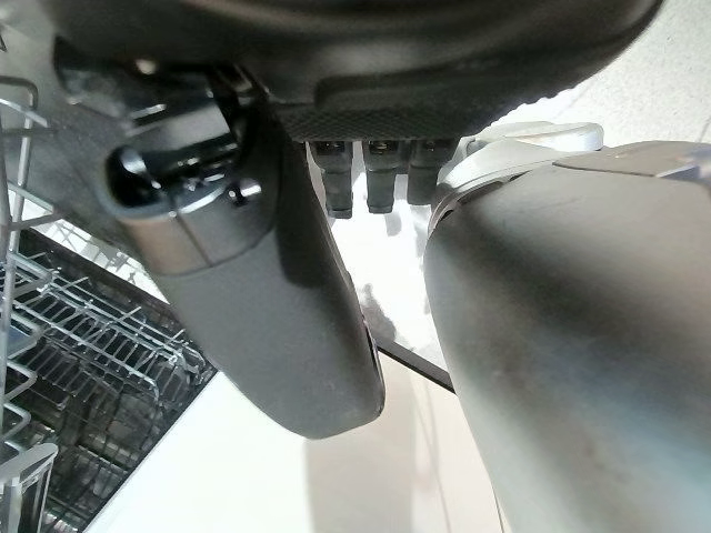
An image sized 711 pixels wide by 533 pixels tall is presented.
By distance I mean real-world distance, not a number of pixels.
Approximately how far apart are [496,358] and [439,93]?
0.195 feet

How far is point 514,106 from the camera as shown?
0.199 feet

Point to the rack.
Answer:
(77,332)

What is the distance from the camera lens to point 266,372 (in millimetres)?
80

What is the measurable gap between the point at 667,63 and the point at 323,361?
75.1 centimetres

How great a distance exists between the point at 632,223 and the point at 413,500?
518mm

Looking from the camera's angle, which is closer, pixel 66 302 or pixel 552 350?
pixel 552 350

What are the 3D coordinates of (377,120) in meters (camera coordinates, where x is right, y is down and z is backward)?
(0.004, -0.031, -0.066)

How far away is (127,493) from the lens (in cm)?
33.7

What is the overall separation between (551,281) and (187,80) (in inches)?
3.07

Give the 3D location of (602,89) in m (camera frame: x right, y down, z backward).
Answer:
(0.407, -0.311, -0.549)

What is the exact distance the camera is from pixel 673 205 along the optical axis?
0.068 m

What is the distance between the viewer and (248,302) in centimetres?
6.4

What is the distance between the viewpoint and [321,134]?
0.074 metres

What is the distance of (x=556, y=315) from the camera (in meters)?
0.069

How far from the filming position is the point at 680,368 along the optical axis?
0.045 meters

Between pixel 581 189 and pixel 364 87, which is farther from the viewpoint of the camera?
pixel 581 189

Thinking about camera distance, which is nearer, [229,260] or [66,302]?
[229,260]
